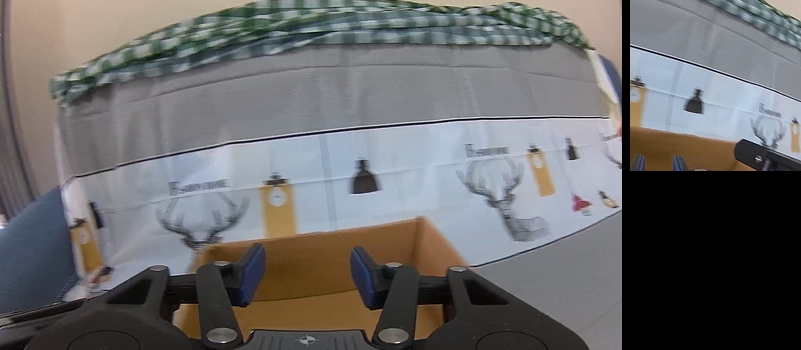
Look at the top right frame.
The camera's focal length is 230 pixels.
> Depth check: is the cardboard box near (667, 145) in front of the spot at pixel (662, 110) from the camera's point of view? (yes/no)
Yes.
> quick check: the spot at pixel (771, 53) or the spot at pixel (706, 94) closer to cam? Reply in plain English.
It's the spot at pixel (706, 94).
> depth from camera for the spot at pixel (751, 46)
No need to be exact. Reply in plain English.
The depth is 72 centimetres.
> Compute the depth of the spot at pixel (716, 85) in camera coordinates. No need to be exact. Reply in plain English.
Somewhere near 65 centimetres.
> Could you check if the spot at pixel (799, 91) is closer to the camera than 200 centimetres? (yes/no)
Yes.
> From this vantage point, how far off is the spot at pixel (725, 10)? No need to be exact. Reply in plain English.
Around 64 centimetres.
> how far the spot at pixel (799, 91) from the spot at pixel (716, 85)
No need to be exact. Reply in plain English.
I'd say 41 centimetres.
